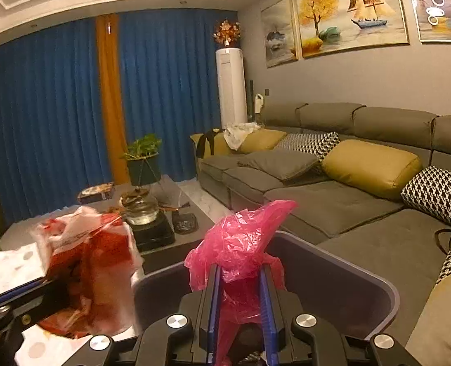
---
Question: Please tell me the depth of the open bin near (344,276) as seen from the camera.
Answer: Roughly 0.25 m.

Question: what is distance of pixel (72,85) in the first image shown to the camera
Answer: Maybe 2.57 m.

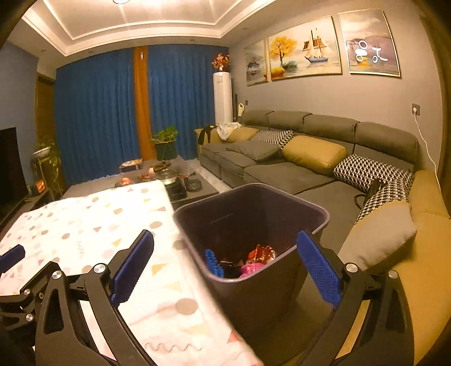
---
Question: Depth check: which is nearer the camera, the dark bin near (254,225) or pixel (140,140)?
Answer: The dark bin near (254,225) is closer to the camera.

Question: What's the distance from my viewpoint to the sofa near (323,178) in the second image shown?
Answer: Maybe 1.26 m.

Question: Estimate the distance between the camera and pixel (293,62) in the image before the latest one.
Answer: That's 2.44 m.

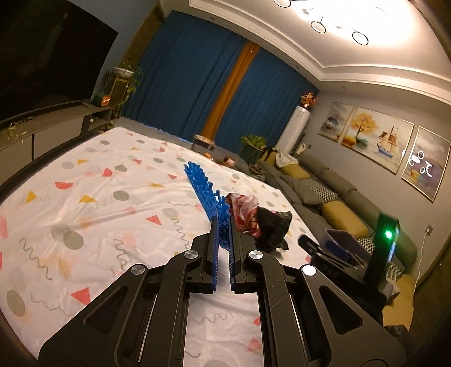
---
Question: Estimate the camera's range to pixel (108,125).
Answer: About 1.80 m.

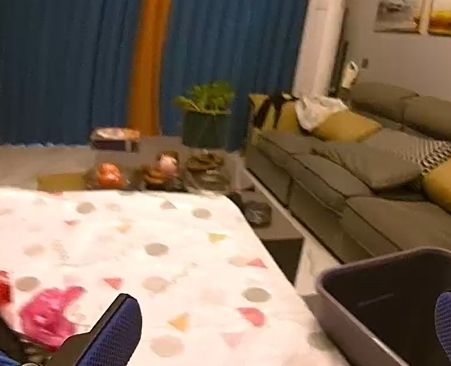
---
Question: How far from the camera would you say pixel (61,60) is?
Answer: I'd say 2.82 m.

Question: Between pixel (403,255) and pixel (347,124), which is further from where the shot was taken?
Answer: The farther one is pixel (347,124).

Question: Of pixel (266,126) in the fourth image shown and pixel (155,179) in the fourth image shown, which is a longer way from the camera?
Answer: Looks like pixel (266,126) in the fourth image shown.

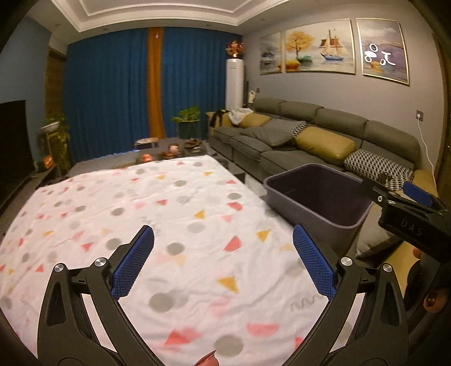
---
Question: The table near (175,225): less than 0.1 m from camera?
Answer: no

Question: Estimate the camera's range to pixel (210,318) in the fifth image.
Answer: Its depth is about 0.16 m.

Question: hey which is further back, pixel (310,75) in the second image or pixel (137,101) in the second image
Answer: Pixel (137,101) in the second image is the farther one.

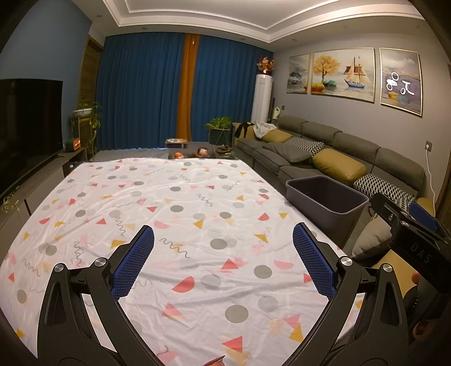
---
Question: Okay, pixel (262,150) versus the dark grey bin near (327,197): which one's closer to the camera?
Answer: That would be the dark grey bin near (327,197).

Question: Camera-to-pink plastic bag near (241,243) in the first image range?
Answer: 0.12 m or so.

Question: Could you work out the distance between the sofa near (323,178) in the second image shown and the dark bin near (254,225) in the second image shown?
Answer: roughly 1.11 m

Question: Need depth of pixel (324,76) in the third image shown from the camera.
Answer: 2.55 m, roughly.

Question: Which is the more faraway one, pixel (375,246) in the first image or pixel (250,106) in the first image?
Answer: Pixel (250,106) in the first image is further.

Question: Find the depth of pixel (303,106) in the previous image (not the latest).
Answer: About 1.90 m from the camera.

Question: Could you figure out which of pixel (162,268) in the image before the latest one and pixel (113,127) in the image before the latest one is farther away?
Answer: Pixel (113,127) in the image before the latest one sits farther back.

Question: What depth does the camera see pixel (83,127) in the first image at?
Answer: It's 2.74 m away.

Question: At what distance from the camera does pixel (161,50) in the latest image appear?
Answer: Roughly 2.40 m from the viewpoint.

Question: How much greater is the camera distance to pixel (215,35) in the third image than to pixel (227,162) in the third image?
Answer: About 0.91 m further away.

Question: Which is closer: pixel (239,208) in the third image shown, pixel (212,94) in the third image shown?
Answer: Should be pixel (239,208) in the third image shown.

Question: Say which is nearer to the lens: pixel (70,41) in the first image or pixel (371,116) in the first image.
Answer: Pixel (371,116) in the first image sits closer.

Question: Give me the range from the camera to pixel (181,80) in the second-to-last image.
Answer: Maybe 2.75 m.

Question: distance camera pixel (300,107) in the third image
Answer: Roughly 3.05 m from the viewpoint.

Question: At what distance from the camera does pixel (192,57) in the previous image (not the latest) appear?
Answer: About 2.61 m from the camera.

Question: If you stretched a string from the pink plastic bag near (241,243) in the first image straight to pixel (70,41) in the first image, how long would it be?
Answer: 3.54 m or so.

